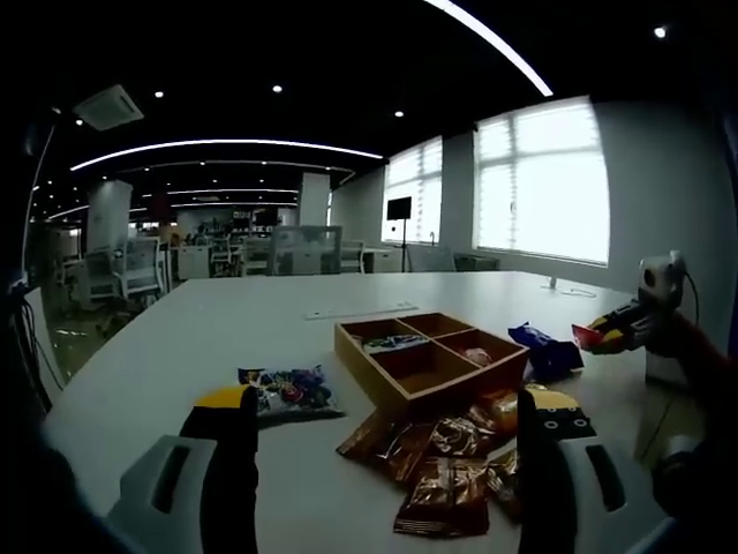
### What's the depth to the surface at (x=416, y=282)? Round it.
104 cm, roughly.

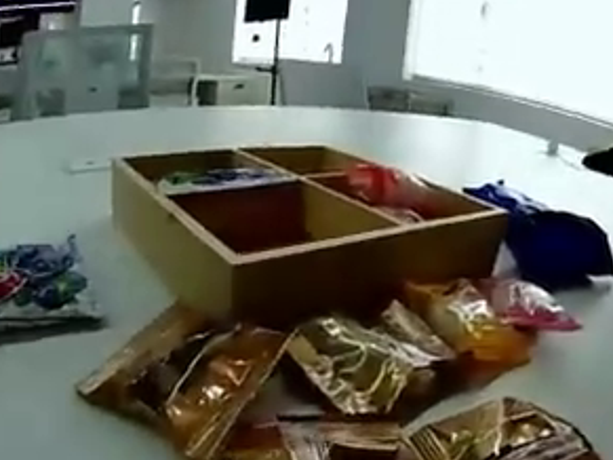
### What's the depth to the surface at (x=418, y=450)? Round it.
13 cm, roughly.

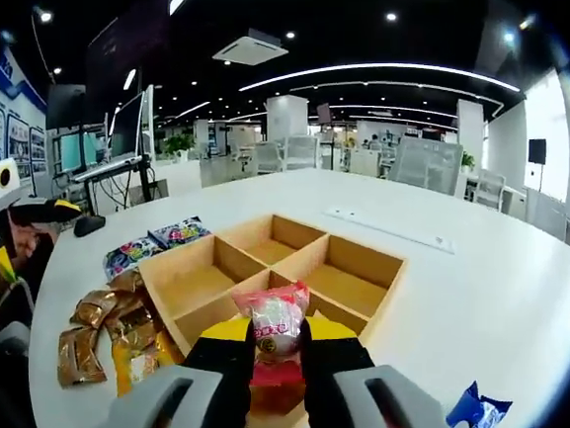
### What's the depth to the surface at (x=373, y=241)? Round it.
32 cm, roughly.

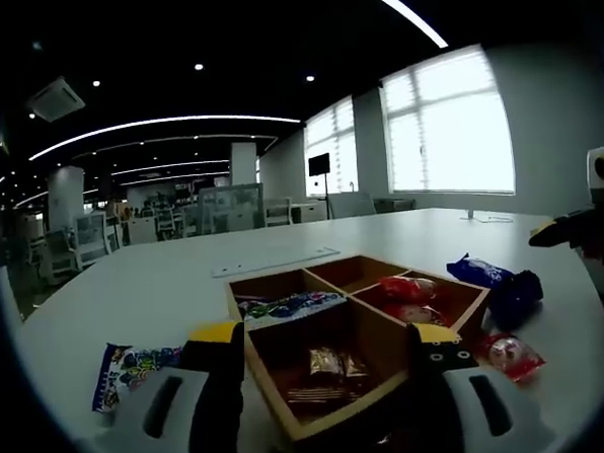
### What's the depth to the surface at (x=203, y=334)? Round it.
9 cm, roughly.

